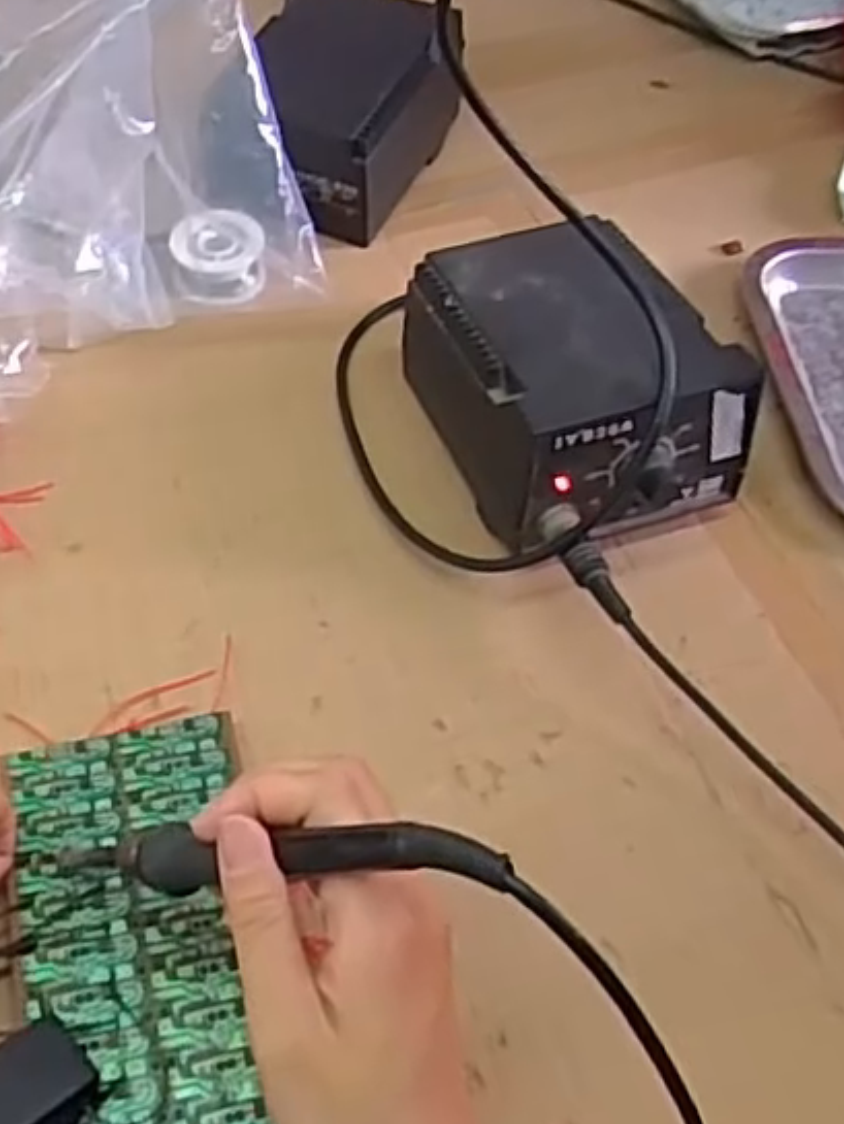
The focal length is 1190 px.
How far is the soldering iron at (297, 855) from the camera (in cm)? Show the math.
Opposite edges: (57, 857), (510, 860)
Physical size across the line of sight ≈ 14.1 cm
Size in pixels = √((510 - 57)² + (860 - 857)²) = 453 px
Distance from the camera = focal length × physical size / size in pixels = 1190 × 14.1 / 453 = 37.0 cm
